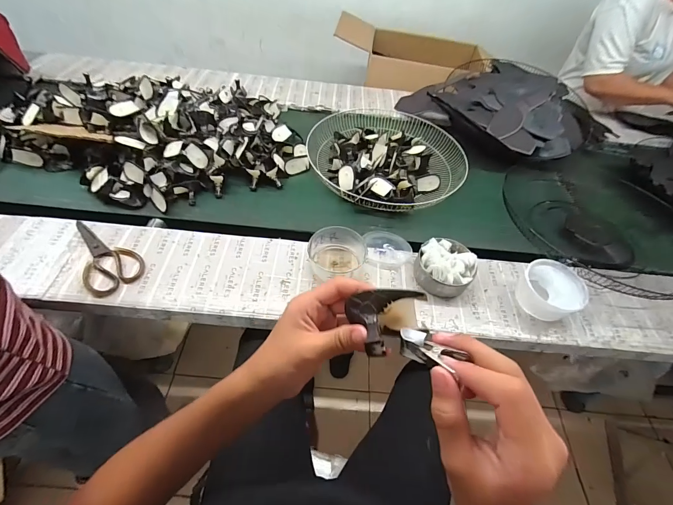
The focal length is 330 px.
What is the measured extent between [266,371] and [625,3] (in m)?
1.661

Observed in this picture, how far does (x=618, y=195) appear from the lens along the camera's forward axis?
40.57 inches

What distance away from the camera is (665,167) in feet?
3.667

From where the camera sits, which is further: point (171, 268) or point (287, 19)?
point (287, 19)

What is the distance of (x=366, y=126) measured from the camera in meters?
1.024

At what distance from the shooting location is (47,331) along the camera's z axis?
534mm

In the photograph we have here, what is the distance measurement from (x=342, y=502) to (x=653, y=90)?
1664mm

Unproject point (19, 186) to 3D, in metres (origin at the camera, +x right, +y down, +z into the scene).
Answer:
(-0.797, -0.165, 0.821)

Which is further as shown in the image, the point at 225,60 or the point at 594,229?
the point at 225,60

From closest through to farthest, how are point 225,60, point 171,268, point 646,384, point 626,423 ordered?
point 171,268, point 646,384, point 626,423, point 225,60

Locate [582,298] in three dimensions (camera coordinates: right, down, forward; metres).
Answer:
(0.478, 0.090, 0.634)

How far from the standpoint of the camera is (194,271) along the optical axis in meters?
0.671

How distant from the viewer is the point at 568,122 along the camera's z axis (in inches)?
38.98

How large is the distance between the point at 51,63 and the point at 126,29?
96.9 cm

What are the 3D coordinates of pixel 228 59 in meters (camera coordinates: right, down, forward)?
(-0.682, -1.221, 2.066)

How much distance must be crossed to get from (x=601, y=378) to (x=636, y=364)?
137 mm

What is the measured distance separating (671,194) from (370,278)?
37.84 inches

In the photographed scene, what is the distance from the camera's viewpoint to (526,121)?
968 millimetres

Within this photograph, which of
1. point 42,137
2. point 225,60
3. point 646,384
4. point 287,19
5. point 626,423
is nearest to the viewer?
point 42,137

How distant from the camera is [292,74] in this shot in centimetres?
206.8

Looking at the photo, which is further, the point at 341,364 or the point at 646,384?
the point at 341,364

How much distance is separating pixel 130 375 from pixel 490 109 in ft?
5.160

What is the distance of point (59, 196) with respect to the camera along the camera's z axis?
0.813m
